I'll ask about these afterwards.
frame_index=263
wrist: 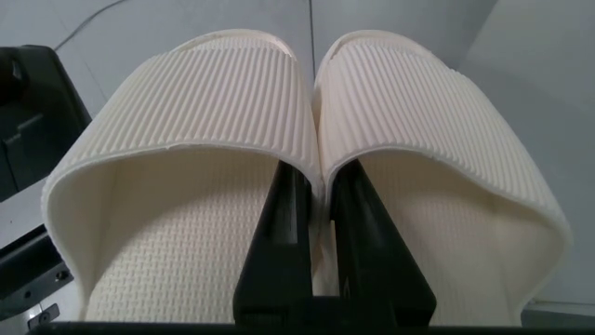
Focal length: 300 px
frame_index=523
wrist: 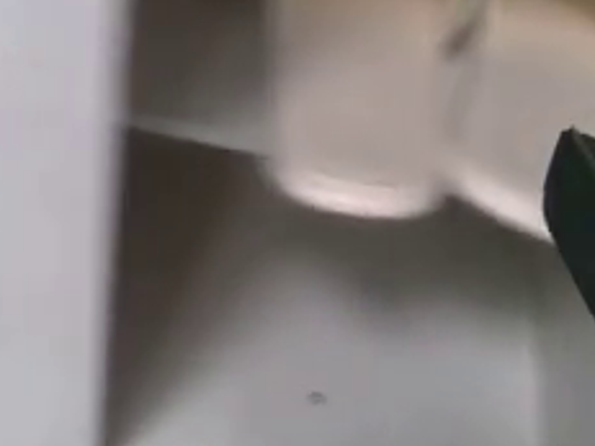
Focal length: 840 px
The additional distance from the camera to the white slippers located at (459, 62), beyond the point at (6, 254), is 61 mm.
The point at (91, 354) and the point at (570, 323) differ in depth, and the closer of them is the point at (91, 354).
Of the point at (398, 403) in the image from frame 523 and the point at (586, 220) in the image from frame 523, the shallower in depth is the point at (586, 220) in the image from frame 523.
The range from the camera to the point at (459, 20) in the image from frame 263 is 283 mm.
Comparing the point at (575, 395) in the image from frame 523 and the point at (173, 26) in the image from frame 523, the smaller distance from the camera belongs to the point at (173, 26) in the image from frame 523.
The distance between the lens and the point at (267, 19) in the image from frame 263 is 893 mm.
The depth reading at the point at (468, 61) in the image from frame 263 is 304 mm.
